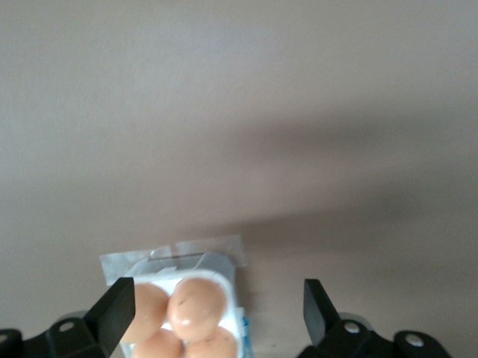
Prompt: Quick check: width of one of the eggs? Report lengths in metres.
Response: 0.04

